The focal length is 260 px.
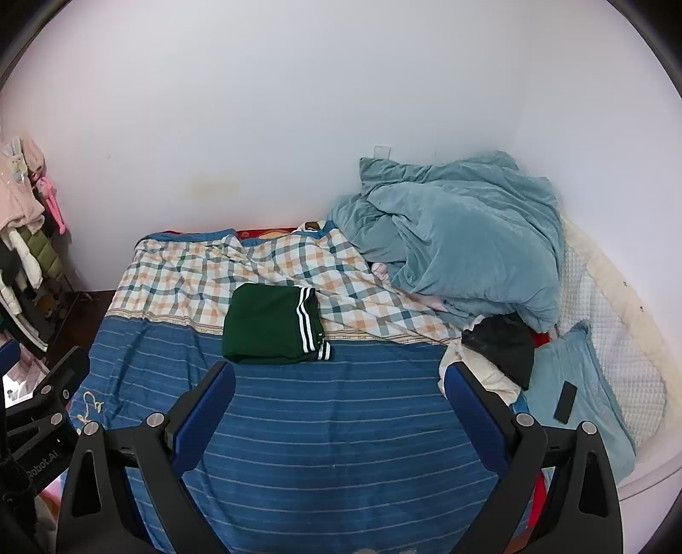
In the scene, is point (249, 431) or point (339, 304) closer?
point (249, 431)

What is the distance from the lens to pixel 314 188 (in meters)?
1.407

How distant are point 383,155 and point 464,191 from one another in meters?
0.514

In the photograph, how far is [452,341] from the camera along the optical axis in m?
1.028

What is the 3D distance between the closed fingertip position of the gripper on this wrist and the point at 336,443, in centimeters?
74.5

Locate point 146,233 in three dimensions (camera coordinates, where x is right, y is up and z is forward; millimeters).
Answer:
(-1280, 361, 1359)

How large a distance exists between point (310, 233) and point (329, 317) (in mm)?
569

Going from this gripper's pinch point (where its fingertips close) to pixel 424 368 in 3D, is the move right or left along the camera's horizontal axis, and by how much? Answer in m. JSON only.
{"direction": "right", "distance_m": 0.322}

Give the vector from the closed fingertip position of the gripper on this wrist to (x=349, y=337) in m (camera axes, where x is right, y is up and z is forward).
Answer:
(0.036, -0.158, 0.897)

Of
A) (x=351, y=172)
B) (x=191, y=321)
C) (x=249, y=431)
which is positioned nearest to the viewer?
(x=249, y=431)

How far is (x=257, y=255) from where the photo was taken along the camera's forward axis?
1.338 meters

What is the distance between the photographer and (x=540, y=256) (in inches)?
33.16

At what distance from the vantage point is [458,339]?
3.409 feet

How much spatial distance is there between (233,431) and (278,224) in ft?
3.898

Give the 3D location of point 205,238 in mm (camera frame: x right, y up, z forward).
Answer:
(-796, 290, 1383)

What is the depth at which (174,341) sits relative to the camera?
0.903 metres

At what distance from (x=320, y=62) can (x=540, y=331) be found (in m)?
1.628

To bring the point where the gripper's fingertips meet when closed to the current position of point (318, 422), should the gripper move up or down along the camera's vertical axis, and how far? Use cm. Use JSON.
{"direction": "down", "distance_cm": 39.8}

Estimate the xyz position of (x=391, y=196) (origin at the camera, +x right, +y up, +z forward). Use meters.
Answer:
(0.249, 0.444, 1.202)

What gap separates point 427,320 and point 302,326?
0.538 meters

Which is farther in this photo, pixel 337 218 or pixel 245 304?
pixel 337 218

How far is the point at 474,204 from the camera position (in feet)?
3.149

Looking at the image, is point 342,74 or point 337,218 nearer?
point 342,74

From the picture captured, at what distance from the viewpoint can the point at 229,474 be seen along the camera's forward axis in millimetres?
594

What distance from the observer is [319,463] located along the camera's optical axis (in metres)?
0.667

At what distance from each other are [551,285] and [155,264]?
1941 millimetres

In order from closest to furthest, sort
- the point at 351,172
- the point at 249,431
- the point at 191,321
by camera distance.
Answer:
the point at 249,431, the point at 191,321, the point at 351,172
